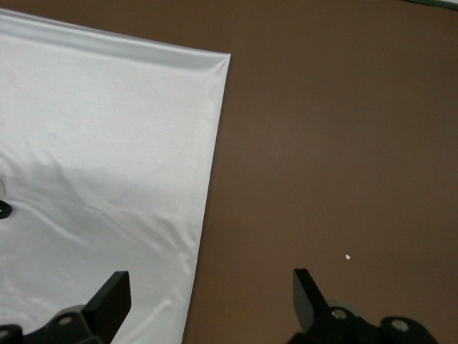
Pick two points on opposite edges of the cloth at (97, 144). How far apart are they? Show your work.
True size ≈ 53.0 cm
Endpoints: (71, 305), (115, 33)
Size in the image = √((115 - 71)² + (305 - 33)²) = 276 px
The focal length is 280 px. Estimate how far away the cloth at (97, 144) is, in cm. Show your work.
Distance from the camera = focal length × true size / size in the image = 280 × 53.0 / 276 = 53.8 cm
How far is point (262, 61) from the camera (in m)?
0.538
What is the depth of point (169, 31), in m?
0.526
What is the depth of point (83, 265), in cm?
53.4
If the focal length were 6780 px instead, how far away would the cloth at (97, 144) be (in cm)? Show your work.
Distance from the camera = focal length × true size / size in the image = 6780 × 53.0 / 276 = 1302.0 cm
